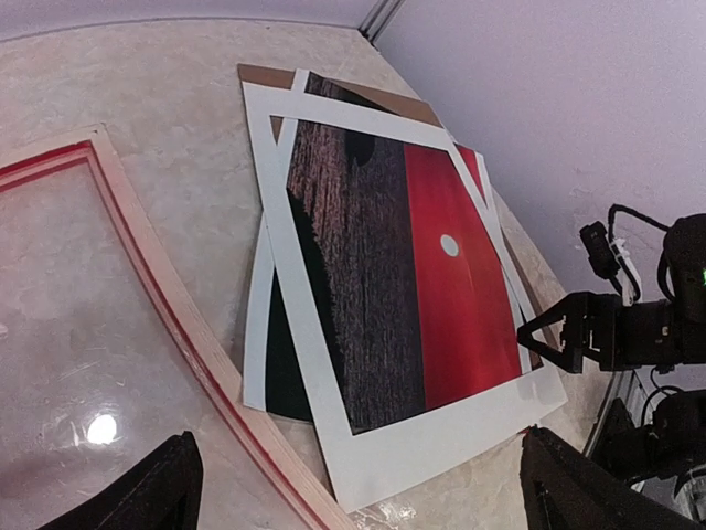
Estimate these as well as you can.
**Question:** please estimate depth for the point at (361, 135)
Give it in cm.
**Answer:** Roughly 42.7 cm.

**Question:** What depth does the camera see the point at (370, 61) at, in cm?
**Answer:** Roughly 55.1 cm.

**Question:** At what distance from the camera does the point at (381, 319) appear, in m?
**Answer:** Roughly 0.313 m.

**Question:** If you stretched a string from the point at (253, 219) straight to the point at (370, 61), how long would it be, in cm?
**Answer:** Roughly 39.0 cm.

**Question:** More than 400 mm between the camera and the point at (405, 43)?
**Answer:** Yes.

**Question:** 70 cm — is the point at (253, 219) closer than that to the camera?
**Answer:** Yes.

